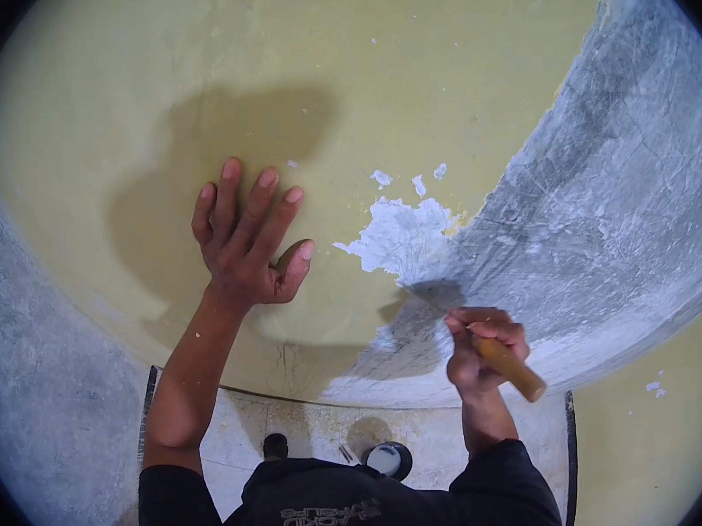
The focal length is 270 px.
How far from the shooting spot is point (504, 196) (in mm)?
184

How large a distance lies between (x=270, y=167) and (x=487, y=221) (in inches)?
7.11

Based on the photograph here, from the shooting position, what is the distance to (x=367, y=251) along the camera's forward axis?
253 millimetres

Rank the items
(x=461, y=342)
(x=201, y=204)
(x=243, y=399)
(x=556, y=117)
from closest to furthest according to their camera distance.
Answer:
(x=556, y=117) → (x=201, y=204) → (x=461, y=342) → (x=243, y=399)

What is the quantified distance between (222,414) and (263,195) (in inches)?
54.45

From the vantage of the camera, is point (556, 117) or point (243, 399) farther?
point (243, 399)

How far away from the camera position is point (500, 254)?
242mm

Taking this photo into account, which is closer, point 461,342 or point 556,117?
point 556,117

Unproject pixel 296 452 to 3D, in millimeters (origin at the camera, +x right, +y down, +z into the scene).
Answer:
(-283, 964, 1099)

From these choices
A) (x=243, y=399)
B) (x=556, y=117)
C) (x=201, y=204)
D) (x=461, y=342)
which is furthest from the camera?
(x=243, y=399)

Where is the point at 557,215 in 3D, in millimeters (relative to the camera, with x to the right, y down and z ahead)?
(188, -44, 190)

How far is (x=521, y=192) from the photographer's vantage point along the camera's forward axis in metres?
0.18

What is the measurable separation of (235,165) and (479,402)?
0.34m

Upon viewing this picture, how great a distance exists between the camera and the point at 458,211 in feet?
0.67

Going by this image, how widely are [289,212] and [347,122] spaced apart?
79 mm

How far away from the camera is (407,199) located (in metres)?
0.20

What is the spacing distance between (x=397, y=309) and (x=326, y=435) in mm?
1212

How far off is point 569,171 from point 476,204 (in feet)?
0.29

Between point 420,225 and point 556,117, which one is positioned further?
point 420,225

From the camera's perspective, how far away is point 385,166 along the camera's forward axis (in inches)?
6.98

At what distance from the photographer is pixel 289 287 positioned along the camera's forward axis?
9.88 inches

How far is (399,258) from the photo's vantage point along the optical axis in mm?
259

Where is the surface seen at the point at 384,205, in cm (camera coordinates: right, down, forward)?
(2.6, -4.5, 20.6)
